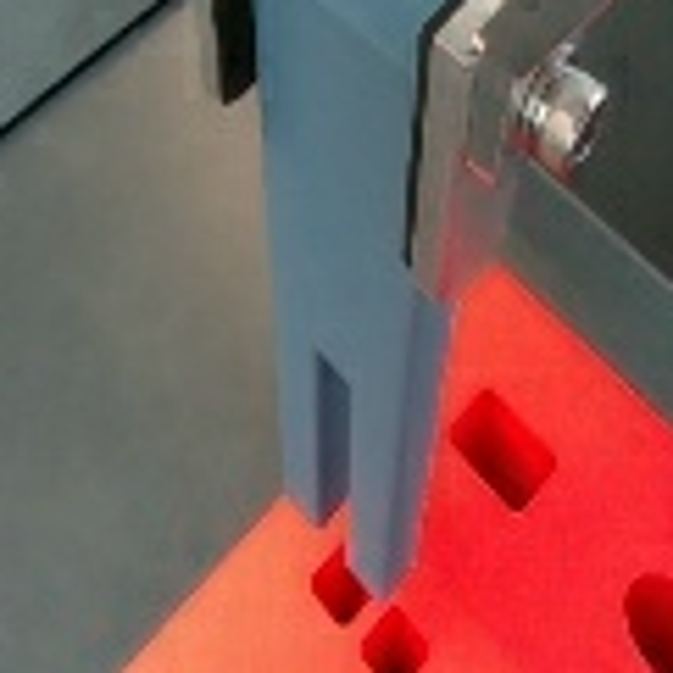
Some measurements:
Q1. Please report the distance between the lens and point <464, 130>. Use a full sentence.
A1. From the lens, point <464, 130> is about 11.0 cm away.

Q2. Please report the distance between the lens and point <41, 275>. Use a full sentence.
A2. From the lens, point <41, 275> is about 42.6 cm away.

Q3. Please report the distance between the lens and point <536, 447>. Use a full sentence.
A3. From the lens, point <536, 447> is about 32.8 cm away.

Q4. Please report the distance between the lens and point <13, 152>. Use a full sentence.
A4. From the lens, point <13, 152> is about 46.2 cm away.

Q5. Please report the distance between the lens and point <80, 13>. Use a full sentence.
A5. From the lens, point <80, 13> is about 48.5 cm away.

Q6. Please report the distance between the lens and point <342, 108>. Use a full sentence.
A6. From the lens, point <342, 108> is about 13.7 cm away.

